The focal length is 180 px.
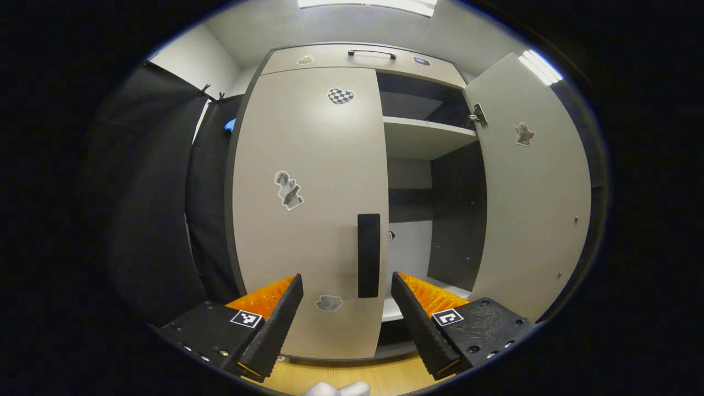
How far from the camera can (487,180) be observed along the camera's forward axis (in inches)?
11.03

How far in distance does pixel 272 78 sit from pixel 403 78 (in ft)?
0.939

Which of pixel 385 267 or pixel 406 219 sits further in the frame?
pixel 406 219

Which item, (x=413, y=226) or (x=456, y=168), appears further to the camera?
(x=413, y=226)

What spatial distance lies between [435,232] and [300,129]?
1.684 feet

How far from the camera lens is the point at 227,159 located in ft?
0.770

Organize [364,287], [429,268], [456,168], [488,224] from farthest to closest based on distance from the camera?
[429,268] → [456,168] → [488,224] → [364,287]

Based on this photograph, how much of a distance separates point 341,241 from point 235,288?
784 millimetres

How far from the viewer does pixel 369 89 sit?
0.268m

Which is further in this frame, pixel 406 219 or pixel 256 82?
pixel 406 219

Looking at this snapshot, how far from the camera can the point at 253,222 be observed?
243 mm

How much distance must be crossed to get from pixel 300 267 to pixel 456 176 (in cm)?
43.5

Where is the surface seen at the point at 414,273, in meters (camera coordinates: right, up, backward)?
(0.228, -0.294, -0.549)

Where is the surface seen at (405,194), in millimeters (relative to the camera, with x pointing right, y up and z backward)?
(176, 20, -546)

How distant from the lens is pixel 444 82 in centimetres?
28.6

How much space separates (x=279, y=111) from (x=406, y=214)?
1.574ft

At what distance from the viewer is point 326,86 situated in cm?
26.0

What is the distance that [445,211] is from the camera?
1.522 feet

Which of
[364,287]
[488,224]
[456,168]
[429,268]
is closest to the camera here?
[364,287]

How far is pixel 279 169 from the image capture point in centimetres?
24.9

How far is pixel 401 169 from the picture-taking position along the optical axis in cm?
54.3

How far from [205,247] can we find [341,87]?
2.962ft

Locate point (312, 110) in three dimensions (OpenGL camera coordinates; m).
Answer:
(-0.064, 0.171, -0.256)
